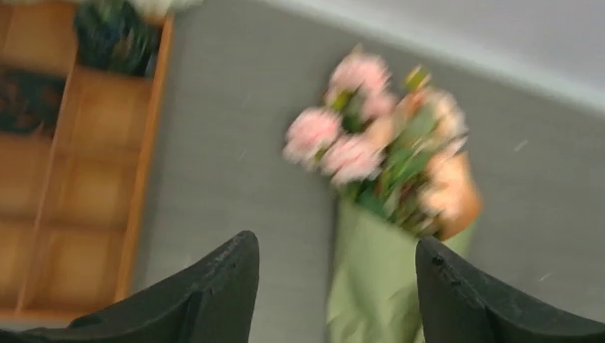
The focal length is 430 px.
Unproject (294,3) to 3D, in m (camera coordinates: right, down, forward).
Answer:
(-0.010, -0.237, 0.620)

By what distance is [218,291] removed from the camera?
0.322ft

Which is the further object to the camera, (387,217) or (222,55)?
(222,55)

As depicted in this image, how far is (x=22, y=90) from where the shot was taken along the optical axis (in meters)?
0.465

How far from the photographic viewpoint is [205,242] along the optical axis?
526 millimetres

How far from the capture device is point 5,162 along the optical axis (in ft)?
1.578

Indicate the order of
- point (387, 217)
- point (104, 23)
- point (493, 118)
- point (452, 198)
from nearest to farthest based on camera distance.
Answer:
point (104, 23) → point (387, 217) → point (452, 198) → point (493, 118)

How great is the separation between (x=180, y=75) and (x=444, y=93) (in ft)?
1.255

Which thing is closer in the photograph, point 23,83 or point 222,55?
point 23,83

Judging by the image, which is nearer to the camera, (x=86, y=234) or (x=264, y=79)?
(x=86, y=234)

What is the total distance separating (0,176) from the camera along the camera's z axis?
0.477 meters

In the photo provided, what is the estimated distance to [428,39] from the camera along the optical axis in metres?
0.653

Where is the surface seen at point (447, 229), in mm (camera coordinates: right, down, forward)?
(192, 76, 549)

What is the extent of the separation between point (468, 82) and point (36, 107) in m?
0.576

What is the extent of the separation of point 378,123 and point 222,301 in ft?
1.471

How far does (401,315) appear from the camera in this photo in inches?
19.46

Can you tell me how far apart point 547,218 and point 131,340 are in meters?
0.724

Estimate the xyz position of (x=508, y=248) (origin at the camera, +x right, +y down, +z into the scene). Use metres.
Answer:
(0.313, 0.116, 0.622)

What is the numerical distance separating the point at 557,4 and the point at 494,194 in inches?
10.83

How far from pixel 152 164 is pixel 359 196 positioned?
25.1 centimetres

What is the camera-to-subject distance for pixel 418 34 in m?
0.649

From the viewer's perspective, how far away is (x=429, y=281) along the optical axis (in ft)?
0.381

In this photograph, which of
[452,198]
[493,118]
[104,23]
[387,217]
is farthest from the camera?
[493,118]
